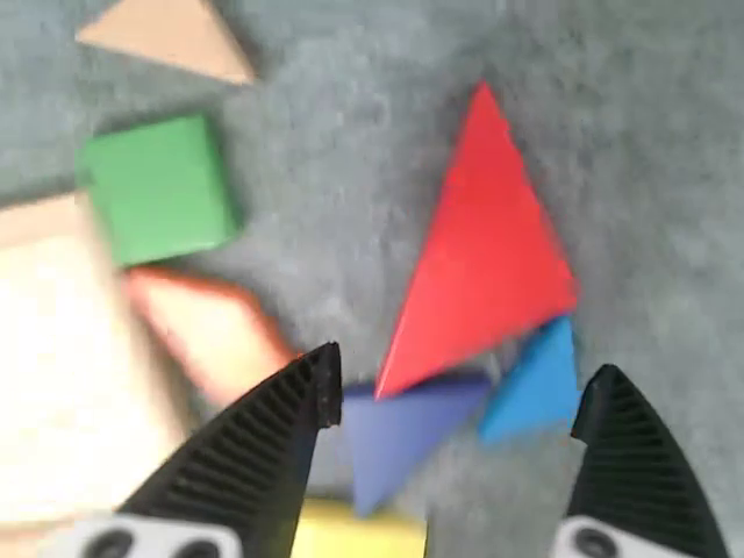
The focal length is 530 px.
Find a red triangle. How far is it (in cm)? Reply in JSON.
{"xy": [492, 278], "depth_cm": 15.3}
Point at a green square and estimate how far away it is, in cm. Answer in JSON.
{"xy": [154, 177], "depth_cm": 14.1}
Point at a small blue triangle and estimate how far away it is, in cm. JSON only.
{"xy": [538, 398], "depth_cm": 16.0}
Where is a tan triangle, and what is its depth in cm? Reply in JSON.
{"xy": [181, 34], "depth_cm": 13.0}
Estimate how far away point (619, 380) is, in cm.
10.9
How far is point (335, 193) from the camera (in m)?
0.147
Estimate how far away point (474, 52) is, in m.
0.132
